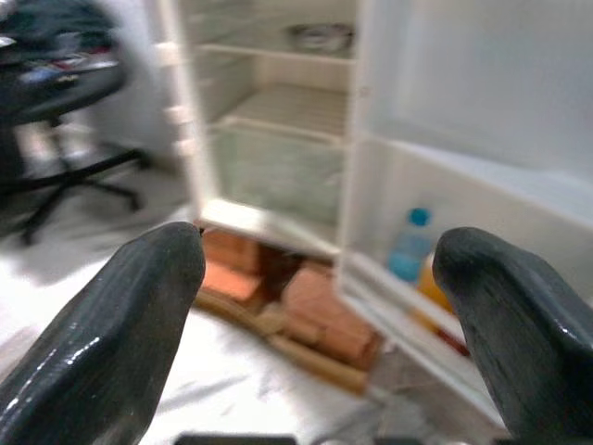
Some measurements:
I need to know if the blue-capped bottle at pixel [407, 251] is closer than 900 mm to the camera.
Yes
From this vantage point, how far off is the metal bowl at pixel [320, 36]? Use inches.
Approx. 30.6 in
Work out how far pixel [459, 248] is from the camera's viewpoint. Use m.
Approx. 0.089 m
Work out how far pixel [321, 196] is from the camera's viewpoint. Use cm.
Approx. 94.1 cm
